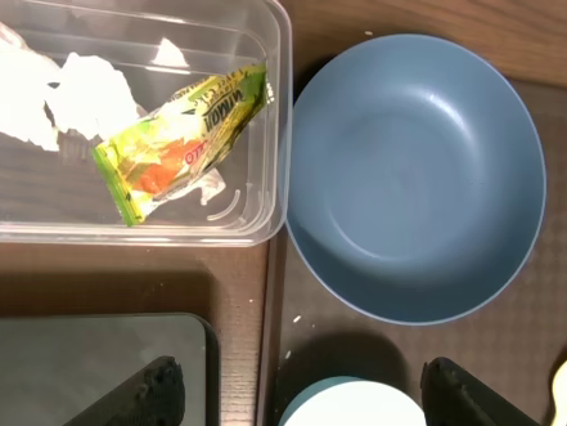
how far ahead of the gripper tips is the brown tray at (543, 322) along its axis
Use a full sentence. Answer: Along where the gripper points, the separation between its tips and the brown tray is 0.224m.
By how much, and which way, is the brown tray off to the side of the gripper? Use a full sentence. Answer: The TCP must translate sideways to align with the brown tray, by 0.213m right.
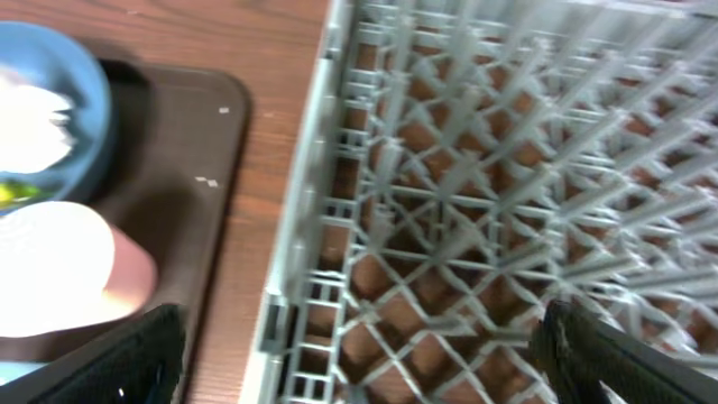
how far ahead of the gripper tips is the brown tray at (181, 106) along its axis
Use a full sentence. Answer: Along where the gripper points, the separation between its tips and the brown tray is 0.276m.
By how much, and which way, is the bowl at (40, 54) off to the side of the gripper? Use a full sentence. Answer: The TCP must translate sideways to align with the bowl, by 0.279m left.
